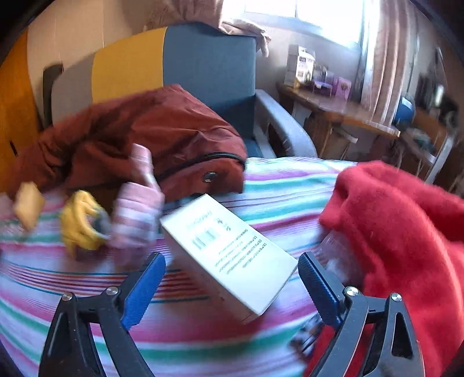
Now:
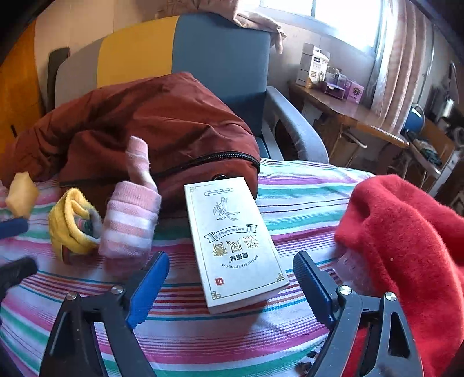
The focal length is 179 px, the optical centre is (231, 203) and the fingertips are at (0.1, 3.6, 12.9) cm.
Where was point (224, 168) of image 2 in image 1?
[212, 166]
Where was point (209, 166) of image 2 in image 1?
[200, 165]
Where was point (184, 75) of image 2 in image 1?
[174, 87]
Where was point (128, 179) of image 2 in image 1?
[133, 181]
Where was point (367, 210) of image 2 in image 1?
[349, 195]
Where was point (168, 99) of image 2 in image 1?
[161, 110]
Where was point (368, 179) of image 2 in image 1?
[350, 168]
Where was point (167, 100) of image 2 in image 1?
[160, 112]
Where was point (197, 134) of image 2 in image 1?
[189, 139]
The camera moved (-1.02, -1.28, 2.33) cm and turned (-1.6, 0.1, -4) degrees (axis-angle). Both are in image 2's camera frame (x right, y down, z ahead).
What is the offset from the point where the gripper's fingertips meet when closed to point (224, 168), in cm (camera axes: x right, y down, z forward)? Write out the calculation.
Match in image 1: (212, 166)
Lens distortion: too large to triangulate
Depth ~ 16.0 cm
Right of the camera = (x - centre x) * depth / focal length = (224 - 231) * 16.0 / 179 = -0.6 cm
Down from the camera = (y - centre y) * depth / focal length = (168 - 203) * 16.0 / 179 = -3.1 cm
From the fingertips = (right, down, depth) - fingertips = (-0.6, -3.1, 16.0) - (0.1, 3.6, 12.9) = (-0.7, -6.7, 3.1) cm
If I closed now, would that point be between the fingertips? no
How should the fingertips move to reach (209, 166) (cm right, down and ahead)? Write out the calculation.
Match in image 1: (200, 165)
Lens distortion: small
Corrected for the turn = (200, 165) rotated by (1.6, -0.1, 4) degrees = (202, 158)
Disparity in y = 158 - 166 = -8 px, too small to triangulate
Depth ~ 16.0 cm
Right of the camera = (x - centre x) * depth / focal length = (209 - 231) * 16.0 / 179 = -2.0 cm
Down from the camera = (y - centre y) * depth / focal length = (166 - 203) * 16.0 / 179 = -3.3 cm
From the fingertips = (right, down, depth) - fingertips = (-2.0, -3.3, 16.0) - (0.1, 3.6, 12.9) = (-2.1, -6.9, 3.1) cm
If I closed now, would that point be between the fingertips? no
